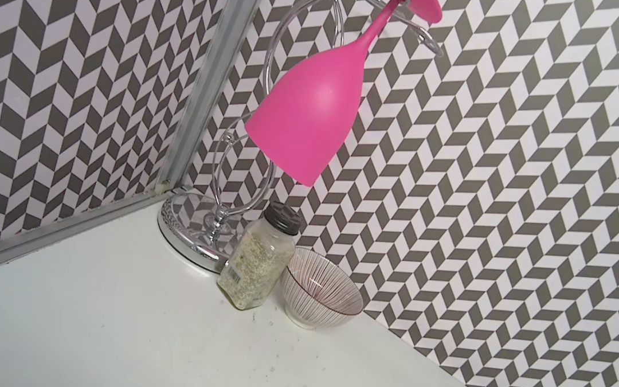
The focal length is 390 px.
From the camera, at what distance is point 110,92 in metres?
0.429

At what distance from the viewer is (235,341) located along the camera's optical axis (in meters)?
0.377

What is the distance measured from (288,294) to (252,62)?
0.332 m

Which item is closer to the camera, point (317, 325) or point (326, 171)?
point (317, 325)

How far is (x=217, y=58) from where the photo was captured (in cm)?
58.3

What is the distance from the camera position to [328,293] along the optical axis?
50.4cm

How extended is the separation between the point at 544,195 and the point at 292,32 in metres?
0.400

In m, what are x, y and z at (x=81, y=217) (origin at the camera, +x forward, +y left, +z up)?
(0.475, 0.295, -0.031)

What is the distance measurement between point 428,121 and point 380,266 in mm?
211

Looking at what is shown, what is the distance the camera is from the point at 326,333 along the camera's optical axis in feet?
1.593

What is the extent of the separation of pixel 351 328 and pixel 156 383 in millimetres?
310

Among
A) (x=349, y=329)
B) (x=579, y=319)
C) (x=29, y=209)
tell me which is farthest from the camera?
(x=579, y=319)

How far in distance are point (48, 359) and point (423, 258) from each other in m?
0.499

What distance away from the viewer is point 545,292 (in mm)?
577

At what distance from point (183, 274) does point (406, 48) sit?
15.57 inches

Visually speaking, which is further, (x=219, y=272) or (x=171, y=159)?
(x=171, y=159)

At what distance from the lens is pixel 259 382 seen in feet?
1.147

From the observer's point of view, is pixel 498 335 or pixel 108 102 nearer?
pixel 108 102

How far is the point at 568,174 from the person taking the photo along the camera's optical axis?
1.788ft

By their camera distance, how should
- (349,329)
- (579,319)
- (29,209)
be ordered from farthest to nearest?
(579,319), (349,329), (29,209)

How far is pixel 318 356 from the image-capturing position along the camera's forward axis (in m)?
0.436

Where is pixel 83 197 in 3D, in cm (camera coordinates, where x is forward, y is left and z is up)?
(47.4, 29.0, -0.8)

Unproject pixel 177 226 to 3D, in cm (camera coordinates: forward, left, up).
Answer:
(45.6, 16.0, -4.1)
